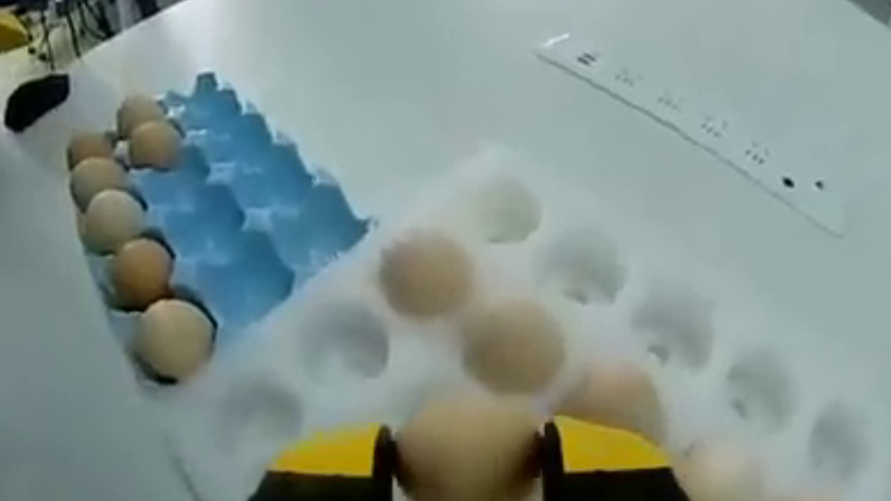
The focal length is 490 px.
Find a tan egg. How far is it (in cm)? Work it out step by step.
Position in the image: (511, 338)
Edge pixels: (465, 347), (564, 347)
Apparent size = 564 − 465 = 99 px
Real size ≈ 4.1 cm
Distance from the camera = focal length × real size / apparent size = 490 × 4.1 / 99 = 20.3 cm
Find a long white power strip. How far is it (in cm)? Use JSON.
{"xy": [802, 183], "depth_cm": 30.8}
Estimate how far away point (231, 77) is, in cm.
40.0
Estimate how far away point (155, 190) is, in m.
0.25
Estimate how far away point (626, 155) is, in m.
0.33
